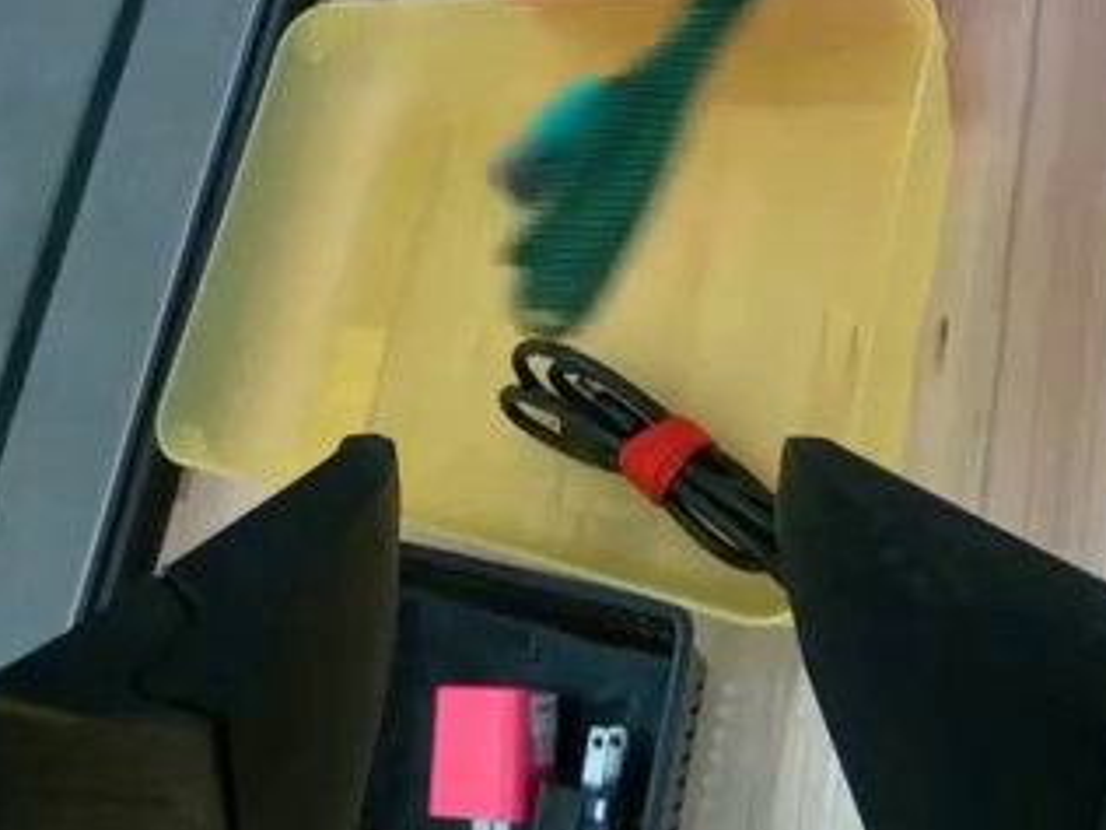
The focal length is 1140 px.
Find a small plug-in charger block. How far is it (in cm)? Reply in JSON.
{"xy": [491, 719], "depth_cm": 35.3}
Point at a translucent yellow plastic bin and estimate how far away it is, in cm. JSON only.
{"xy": [351, 337], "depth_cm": 47.2}
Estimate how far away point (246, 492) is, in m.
0.477
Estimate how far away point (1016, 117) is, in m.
0.357
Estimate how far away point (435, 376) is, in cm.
44.4
